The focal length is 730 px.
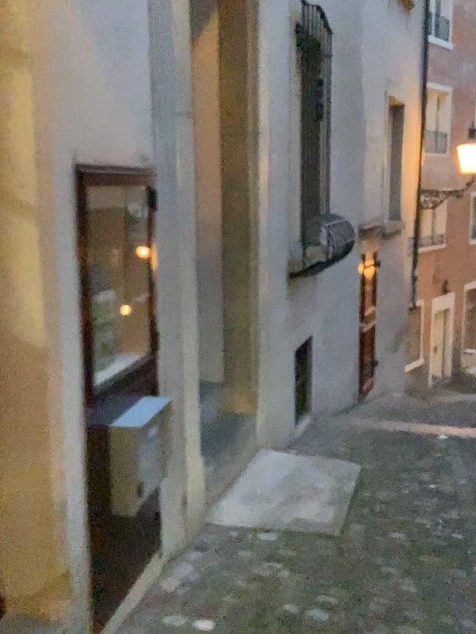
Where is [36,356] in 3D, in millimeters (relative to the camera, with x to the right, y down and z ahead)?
(-557, 111, 2050)

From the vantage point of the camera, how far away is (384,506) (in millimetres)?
3880

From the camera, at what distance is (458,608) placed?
2.78 metres

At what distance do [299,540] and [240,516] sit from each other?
33 centimetres

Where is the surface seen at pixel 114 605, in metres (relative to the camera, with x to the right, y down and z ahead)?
(-0.42, 0.98, 2.50)

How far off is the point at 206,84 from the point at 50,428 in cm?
255

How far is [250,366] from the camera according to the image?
15.6ft

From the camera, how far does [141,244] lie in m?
2.81

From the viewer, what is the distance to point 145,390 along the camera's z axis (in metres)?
2.70

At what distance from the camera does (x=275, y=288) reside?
4.86m

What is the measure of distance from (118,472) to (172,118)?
1.41 metres

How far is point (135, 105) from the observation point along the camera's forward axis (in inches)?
98.8

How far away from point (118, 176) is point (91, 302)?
1.40 feet

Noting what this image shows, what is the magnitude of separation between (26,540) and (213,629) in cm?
79

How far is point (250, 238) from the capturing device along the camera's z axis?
4.49 m

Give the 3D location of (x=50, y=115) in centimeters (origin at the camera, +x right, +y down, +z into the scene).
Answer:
(-49, -53, 195)

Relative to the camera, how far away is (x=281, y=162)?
4.82m

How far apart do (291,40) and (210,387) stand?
238 cm
